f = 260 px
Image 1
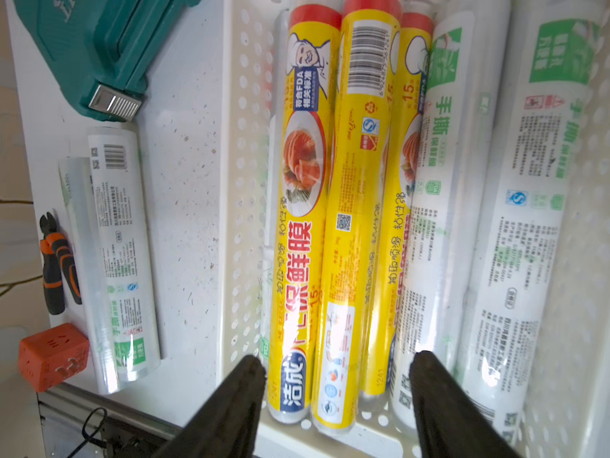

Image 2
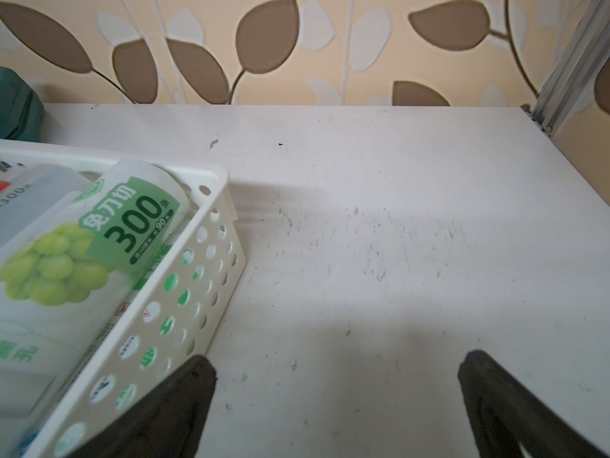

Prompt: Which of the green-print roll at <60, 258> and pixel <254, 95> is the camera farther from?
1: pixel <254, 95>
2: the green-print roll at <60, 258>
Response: 1

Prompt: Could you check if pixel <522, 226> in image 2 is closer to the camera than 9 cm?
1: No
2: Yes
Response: 1

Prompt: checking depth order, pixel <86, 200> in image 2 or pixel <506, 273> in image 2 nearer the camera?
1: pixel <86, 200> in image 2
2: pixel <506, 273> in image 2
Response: 1

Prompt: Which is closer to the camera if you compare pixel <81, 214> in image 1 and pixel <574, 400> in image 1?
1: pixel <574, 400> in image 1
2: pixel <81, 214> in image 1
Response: 1

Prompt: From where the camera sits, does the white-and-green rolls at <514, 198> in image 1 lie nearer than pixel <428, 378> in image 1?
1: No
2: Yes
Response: 1

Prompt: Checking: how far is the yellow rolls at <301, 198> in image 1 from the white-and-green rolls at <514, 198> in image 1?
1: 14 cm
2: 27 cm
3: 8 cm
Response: 1

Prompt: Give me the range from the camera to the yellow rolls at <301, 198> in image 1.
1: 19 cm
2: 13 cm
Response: 1

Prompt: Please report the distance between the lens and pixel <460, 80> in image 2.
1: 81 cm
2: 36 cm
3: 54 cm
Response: 2

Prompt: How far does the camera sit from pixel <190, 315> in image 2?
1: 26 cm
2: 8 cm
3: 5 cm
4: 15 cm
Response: 4

